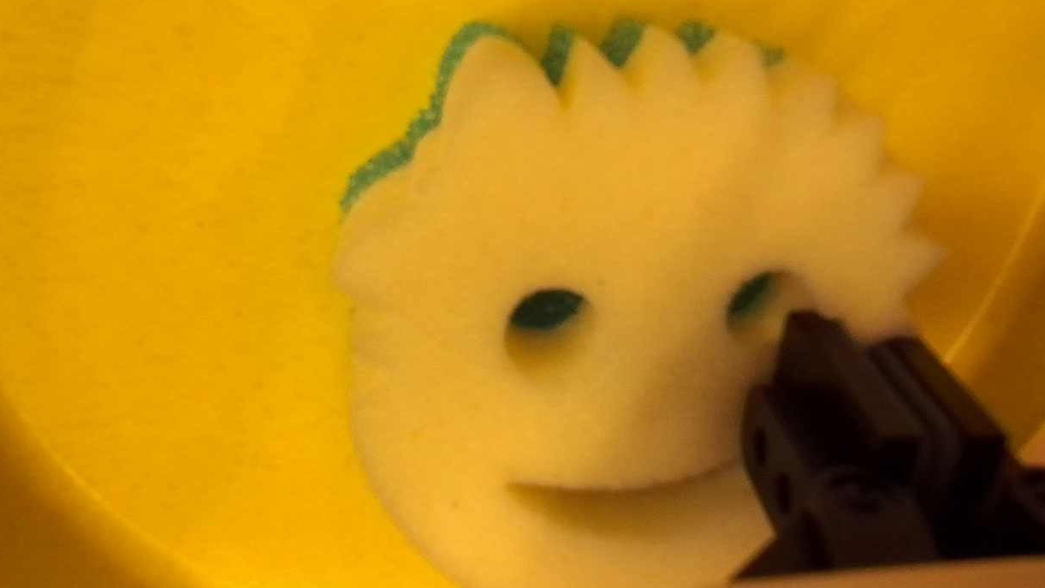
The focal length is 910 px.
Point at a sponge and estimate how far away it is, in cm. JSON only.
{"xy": [632, 195], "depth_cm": 13.5}
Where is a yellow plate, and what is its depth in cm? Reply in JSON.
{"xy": [74, 118], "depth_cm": 14.4}
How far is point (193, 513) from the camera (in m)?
0.189
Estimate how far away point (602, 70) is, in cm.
12.7
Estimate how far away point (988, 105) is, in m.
0.185
